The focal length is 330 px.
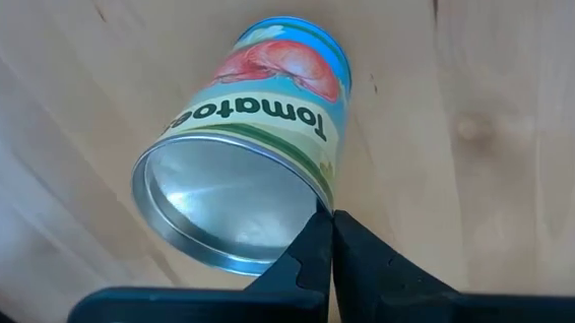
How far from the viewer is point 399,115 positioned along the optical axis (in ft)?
0.626

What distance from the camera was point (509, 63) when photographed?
168 millimetres

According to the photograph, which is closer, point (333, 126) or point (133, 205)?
point (333, 126)

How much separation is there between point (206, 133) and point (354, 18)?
0.112 meters

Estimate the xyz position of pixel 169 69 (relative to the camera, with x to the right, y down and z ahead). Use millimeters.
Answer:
(-68, -53, 193)

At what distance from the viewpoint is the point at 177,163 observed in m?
0.113

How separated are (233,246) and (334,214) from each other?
48 millimetres

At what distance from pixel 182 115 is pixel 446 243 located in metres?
0.216

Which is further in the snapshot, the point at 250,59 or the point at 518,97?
the point at 518,97

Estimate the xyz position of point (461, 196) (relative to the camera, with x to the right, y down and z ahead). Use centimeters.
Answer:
(11.7, 2.4, 21.6)

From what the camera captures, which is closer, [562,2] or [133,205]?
[562,2]

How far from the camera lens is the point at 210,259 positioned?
129 mm

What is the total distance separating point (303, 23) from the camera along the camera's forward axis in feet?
0.513

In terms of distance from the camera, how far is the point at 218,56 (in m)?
0.185

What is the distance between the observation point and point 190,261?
285 mm

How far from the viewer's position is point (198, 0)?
17.1 centimetres

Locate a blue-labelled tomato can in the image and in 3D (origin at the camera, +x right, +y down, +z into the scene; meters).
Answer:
[265, 114], at (-0.007, -0.015, 0.104)

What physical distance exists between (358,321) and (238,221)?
0.209ft
